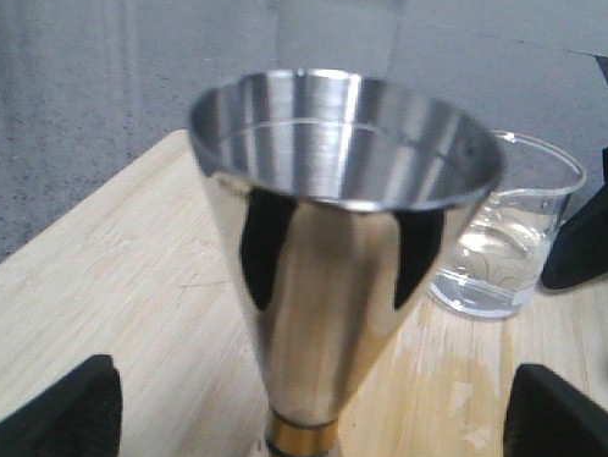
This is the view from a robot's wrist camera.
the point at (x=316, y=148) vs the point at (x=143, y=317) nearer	the point at (x=316, y=148)
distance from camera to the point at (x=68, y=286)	22.5 centimeters
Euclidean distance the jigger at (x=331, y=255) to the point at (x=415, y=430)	13.1 centimeters
